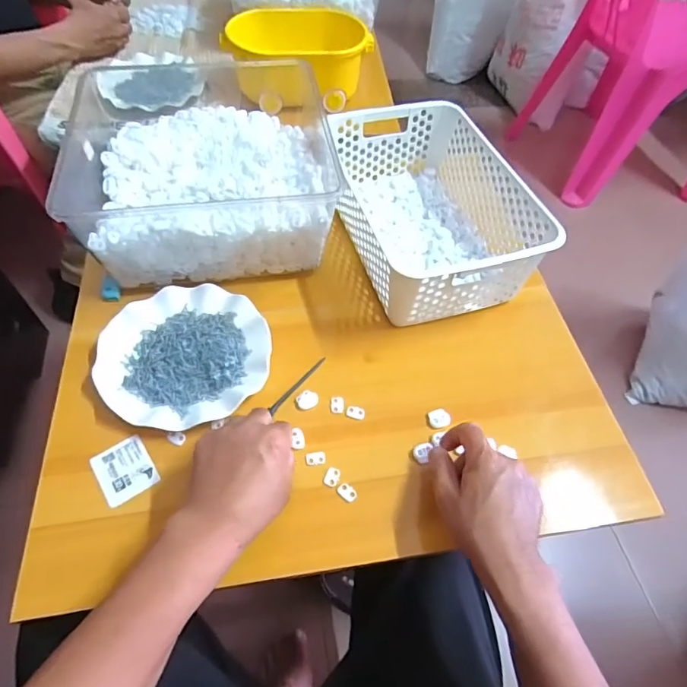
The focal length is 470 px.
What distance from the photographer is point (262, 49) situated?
77.3 cm

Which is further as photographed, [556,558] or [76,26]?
[556,558]

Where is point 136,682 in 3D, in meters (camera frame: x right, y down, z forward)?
(-0.134, 0.220, 0.305)

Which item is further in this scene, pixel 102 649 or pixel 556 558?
pixel 556 558

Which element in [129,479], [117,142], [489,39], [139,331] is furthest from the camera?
[489,39]

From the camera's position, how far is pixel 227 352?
520 millimetres

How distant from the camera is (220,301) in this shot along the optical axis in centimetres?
56.5

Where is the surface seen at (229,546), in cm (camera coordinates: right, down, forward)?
(-8.6, 15.3, 35.4)

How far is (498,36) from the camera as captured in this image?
1731 mm

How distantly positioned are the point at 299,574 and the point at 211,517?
0.448 ft

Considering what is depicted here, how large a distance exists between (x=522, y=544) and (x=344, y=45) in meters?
0.798

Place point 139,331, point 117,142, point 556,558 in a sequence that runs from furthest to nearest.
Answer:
point 556,558 > point 117,142 > point 139,331

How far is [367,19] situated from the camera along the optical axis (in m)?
0.906

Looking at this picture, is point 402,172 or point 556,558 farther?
point 556,558

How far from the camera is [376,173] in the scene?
720mm

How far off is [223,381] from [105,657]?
258 mm

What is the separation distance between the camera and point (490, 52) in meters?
1.775

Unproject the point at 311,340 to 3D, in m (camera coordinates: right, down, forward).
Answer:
(-0.038, -0.004, 0.560)

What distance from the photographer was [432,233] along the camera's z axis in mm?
649

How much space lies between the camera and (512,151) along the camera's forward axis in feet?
6.168

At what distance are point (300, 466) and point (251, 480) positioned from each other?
0.112 m

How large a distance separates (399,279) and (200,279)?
0.248 metres

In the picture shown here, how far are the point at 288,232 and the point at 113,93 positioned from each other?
51.8cm
